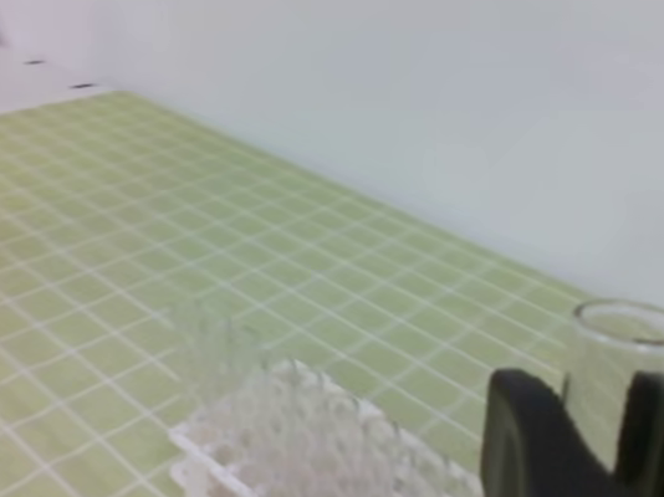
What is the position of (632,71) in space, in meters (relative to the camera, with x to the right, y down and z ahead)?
(0.257, -0.151, 0.671)

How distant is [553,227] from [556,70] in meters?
0.153

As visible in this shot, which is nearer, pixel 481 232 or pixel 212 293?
pixel 212 293

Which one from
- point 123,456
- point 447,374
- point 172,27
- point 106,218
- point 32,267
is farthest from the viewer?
point 172,27

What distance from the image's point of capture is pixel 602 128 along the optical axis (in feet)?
2.311

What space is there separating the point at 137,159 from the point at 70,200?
0.445ft

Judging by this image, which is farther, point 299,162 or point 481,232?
point 299,162

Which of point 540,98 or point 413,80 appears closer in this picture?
point 540,98

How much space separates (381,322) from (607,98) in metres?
0.283

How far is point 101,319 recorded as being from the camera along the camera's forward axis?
0.609 meters

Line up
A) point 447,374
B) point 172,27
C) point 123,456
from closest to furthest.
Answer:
1. point 123,456
2. point 447,374
3. point 172,27

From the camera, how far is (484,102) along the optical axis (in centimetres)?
76.9

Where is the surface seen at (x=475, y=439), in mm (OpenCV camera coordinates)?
(101, 135, 537)

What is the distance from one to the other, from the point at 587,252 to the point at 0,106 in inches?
31.03

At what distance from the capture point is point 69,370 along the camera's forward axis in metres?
0.547

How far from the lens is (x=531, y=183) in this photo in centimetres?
76.5

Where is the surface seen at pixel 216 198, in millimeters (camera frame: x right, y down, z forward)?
(-128, -56, 841)

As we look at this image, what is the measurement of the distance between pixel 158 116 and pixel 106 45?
0.173 m

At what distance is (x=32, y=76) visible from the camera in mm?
1180

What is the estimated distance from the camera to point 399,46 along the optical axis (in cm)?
80.8

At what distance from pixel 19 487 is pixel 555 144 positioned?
55.0cm

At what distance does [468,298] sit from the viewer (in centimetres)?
71.4

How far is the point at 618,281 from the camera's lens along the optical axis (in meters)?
0.743
